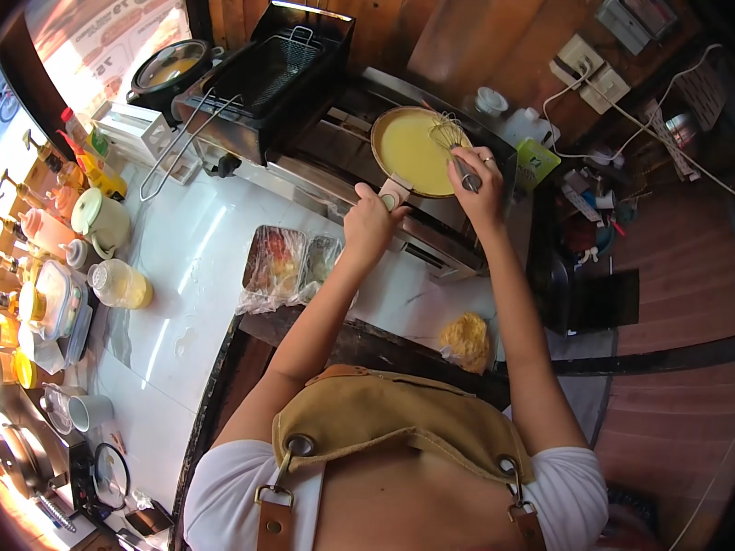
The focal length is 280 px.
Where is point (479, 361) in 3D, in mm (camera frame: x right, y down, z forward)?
(238, 184, 550)

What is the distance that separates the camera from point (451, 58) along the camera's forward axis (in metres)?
0.506

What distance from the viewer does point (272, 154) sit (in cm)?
42.3

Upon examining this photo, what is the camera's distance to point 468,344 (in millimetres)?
540

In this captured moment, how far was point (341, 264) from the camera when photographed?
363mm

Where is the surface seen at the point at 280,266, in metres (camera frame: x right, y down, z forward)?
(-0.166, -0.017, 0.523)

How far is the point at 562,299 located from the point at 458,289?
103.0 centimetres

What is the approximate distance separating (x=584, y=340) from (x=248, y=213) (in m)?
1.420

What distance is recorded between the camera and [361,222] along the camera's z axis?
1.241 ft

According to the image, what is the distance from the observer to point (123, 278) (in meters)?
0.355

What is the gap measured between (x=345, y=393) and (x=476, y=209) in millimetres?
279

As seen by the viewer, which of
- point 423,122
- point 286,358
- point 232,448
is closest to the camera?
point 232,448

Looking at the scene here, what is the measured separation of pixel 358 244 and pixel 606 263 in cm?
134.8

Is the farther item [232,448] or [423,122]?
[423,122]

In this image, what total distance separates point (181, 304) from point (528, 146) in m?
0.859

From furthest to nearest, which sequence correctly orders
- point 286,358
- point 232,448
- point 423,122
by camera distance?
point 423,122 > point 286,358 > point 232,448

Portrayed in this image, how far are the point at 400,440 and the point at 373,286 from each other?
38.1 centimetres

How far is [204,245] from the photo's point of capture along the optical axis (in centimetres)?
54.2

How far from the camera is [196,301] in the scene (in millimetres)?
507

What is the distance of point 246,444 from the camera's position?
18.9 centimetres

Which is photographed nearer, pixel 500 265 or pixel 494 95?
pixel 500 265

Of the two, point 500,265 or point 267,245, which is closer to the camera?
point 500,265

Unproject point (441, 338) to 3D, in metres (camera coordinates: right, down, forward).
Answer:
(0.154, 0.130, 0.566)
